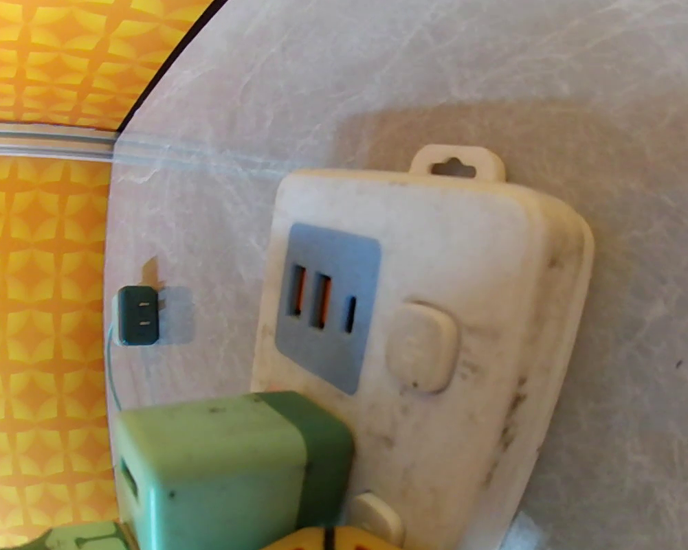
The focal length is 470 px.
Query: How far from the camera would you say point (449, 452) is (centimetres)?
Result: 7.4 centimetres.
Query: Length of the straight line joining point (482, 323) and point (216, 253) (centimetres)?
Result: 17.3 centimetres.
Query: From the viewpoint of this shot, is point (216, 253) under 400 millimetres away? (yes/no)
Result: Yes.
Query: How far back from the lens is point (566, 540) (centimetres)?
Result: 8.0 centimetres.
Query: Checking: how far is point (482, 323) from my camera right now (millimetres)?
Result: 71 millimetres.
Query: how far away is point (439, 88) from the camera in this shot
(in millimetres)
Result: 117 millimetres.
